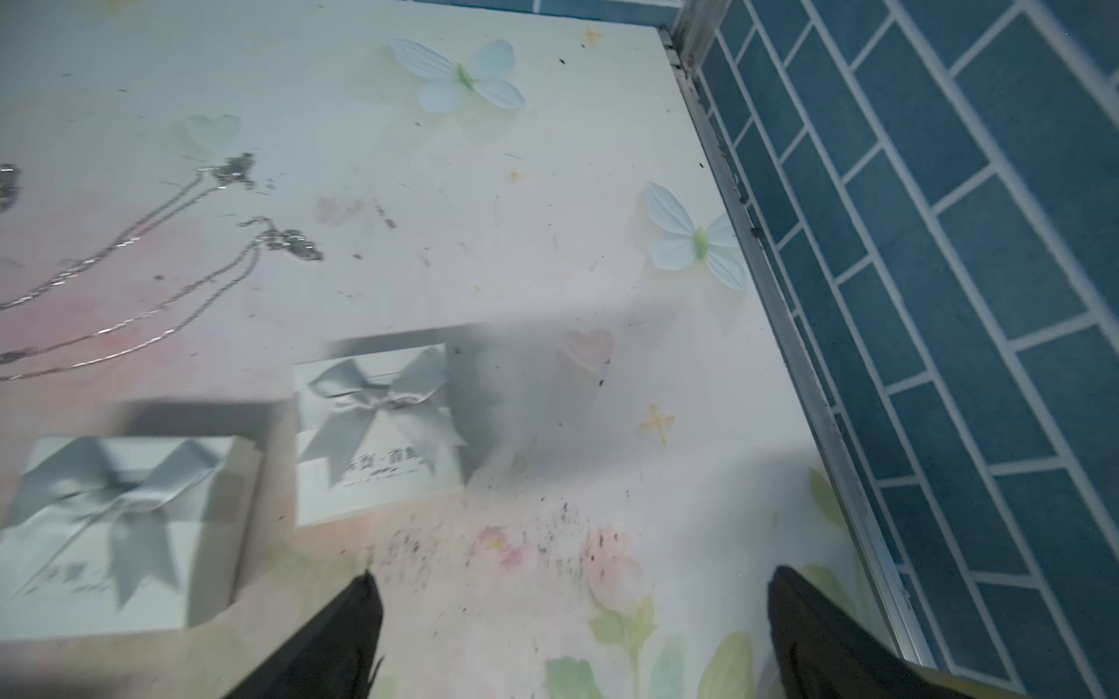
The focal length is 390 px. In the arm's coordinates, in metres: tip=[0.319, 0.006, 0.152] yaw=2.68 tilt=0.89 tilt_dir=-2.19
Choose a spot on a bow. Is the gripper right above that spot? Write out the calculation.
Bow: at (359, 396)
Where the gripper would land: (518, 563)
Error right in the picture ≈ -0.089 m
Error up in the picture ≈ 0.072 m
Picture right, in the arm's axes = (cos(yaw), sin(yaw)) = (cos(2.68), sin(2.68)) = (-0.895, 0.445)
Picture up, in the arm's axes = (-sin(yaw), cos(yaw)) = (-0.445, -0.895)
Move = error right * picture right + error up * picture up = -0.089 * (-0.895, 0.445) + 0.072 * (-0.445, -0.895) = (0.048, -0.104) m
Target = tip + move = (0.319, 0.006) + (0.048, -0.104) = (0.367, -0.098) m
Distance to move = sqrt(0.048^2 + (-0.104)^2) = 0.115 m
Lined up (within 0.02 m)? 0.115 >= 0.02, so no
